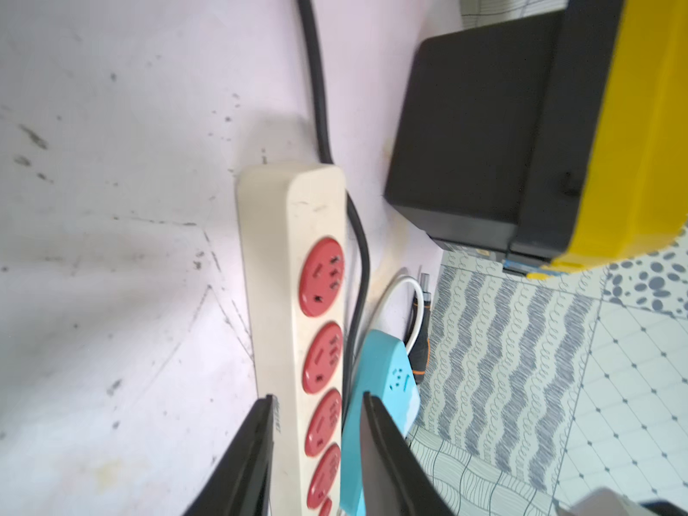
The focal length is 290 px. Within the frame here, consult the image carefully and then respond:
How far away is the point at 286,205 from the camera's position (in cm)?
10.9

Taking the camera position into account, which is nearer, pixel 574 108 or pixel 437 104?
pixel 574 108

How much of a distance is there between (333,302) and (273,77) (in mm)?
103

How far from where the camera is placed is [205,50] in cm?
9.4

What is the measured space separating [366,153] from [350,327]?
0.129 meters

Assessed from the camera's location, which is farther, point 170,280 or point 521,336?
point 521,336

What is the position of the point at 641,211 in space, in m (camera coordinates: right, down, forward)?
(0.169, -0.025, 0.181)

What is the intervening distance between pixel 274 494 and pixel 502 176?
25.2 centimetres

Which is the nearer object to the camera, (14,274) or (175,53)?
(14,274)

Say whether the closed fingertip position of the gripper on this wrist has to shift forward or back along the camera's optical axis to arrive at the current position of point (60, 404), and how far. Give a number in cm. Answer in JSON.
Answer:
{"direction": "back", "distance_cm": 1.8}

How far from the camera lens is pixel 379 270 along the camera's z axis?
0.293 m

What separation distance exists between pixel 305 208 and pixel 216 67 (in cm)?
5.7

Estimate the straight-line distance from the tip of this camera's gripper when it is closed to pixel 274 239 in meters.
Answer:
0.062

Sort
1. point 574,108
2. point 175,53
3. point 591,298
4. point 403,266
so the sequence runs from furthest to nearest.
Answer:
point 591,298 > point 403,266 > point 574,108 > point 175,53

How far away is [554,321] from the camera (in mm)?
580

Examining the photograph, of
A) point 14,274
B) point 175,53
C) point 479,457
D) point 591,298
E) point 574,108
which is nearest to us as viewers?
point 14,274

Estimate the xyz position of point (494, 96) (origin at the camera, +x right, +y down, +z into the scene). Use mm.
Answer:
(109, -111, 222)

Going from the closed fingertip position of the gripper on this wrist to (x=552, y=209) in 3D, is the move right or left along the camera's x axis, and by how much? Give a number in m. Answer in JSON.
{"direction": "right", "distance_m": 0.139}

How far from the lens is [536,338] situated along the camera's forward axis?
23.34 inches

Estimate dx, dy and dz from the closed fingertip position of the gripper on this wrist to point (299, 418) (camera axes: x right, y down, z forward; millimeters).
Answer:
(-15, 29, 53)

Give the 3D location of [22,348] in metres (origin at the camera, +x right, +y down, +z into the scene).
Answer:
(-0.084, 0.022, 0.068)

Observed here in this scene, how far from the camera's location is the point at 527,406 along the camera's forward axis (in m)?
0.598

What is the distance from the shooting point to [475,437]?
63.8 cm

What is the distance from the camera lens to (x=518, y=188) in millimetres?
207

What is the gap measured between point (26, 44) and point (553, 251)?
0.857 ft

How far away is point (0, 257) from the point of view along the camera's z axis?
6.1cm

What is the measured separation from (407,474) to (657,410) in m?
0.687
